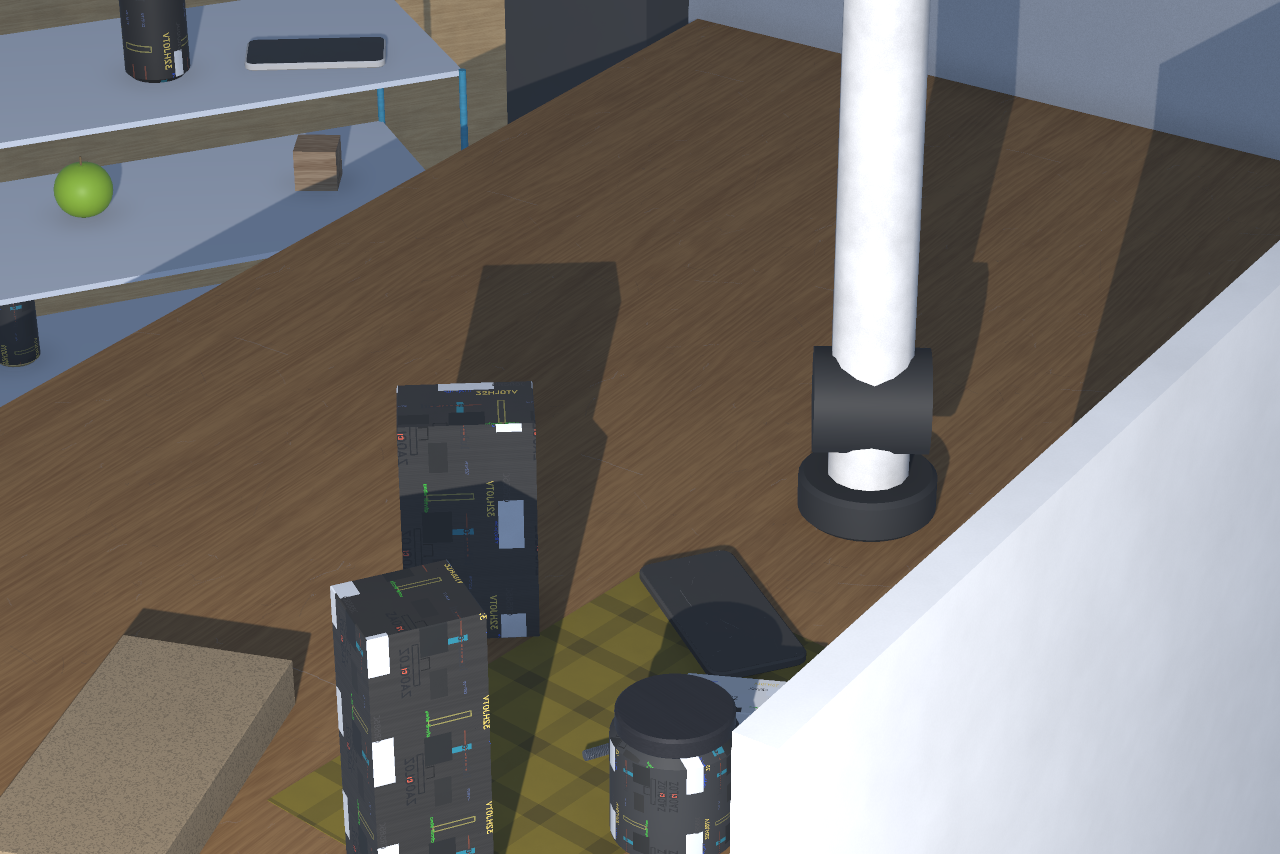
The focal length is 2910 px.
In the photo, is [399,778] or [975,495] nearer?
[399,778]

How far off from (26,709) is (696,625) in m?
0.487

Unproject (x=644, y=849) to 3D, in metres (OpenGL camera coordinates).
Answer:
(0.003, -0.276, -1.896)

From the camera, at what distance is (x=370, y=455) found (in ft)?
7.805

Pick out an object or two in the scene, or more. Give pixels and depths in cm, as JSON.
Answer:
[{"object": "box", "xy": [473, 493], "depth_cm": 207.9}]

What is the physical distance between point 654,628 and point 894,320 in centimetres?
29.7

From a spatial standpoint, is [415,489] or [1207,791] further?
[415,489]

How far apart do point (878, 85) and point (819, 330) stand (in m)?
0.481

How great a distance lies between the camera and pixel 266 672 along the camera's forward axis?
2034 mm

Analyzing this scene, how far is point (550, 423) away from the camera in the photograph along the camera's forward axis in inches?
95.50

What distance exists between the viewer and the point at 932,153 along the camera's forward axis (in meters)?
2.910

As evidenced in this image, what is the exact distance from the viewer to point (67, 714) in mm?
1990

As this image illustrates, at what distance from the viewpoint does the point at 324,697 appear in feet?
6.809

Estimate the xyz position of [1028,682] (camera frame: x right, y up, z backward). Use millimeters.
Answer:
(169, -111, -1263)

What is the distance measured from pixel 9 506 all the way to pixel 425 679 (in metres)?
0.657

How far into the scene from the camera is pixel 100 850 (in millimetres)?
1858

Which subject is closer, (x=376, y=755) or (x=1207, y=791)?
(x=1207, y=791)

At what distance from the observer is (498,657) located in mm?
2120
